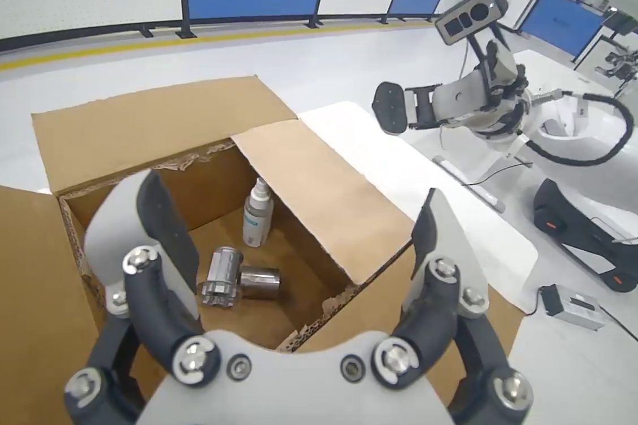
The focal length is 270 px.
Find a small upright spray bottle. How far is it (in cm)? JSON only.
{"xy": [255, 220], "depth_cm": 35.9}
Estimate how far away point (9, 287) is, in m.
0.156
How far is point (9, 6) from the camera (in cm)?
145.7
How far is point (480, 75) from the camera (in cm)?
25.1
